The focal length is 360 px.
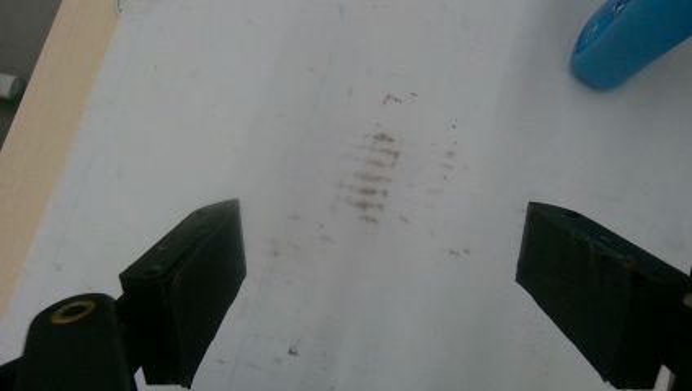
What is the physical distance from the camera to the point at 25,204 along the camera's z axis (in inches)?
12.35

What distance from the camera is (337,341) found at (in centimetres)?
26.6

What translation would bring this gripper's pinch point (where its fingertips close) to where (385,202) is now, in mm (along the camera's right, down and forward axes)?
(21, -2, 162)

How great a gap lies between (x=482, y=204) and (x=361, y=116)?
117 millimetres

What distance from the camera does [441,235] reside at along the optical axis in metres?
0.268

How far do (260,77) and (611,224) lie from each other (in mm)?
298

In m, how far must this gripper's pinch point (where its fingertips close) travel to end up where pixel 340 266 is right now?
0.167

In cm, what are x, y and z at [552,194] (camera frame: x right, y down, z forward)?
(15.5, -0.1, 26.5)

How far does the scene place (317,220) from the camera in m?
0.280

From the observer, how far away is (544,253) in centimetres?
8.7

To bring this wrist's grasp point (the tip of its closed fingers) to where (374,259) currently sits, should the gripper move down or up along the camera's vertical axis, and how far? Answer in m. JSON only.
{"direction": "down", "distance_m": 0.041}

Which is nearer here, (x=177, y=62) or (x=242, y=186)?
(x=242, y=186)

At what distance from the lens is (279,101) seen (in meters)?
0.297

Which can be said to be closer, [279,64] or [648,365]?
[648,365]

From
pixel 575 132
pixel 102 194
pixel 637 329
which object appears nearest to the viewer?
pixel 637 329

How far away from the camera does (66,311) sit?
6.1 cm

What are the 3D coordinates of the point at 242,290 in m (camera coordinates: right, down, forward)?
(-0.082, 0.075, 0.279)

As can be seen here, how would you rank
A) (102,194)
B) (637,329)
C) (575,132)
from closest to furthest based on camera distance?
(637,329), (575,132), (102,194)

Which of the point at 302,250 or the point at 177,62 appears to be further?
the point at 177,62

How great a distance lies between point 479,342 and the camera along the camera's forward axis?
0.256 m

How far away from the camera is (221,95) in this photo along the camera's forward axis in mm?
304

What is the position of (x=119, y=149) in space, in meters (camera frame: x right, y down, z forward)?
(-0.197, -0.041, 0.306)

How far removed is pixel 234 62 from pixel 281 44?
0.145 feet

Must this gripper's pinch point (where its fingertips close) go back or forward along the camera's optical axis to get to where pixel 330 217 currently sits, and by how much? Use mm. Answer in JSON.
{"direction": "forward", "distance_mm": 165}

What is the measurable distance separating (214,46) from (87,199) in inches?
6.79

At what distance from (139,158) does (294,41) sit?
0.167 meters

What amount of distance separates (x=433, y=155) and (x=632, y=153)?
0.482 ft
